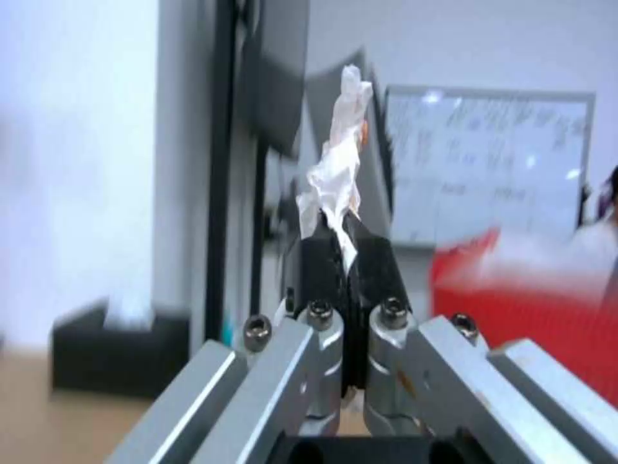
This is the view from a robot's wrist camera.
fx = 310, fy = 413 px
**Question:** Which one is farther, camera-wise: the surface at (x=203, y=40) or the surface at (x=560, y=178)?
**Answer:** the surface at (x=560, y=178)

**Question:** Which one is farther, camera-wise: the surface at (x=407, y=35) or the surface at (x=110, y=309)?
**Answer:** the surface at (x=407, y=35)

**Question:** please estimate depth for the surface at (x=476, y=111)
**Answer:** 2.66 metres

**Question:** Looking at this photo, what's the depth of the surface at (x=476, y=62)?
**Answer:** 2.60 metres

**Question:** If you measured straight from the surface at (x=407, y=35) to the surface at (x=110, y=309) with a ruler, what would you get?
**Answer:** 2.65 metres

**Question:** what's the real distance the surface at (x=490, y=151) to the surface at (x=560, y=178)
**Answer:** 0.66 metres

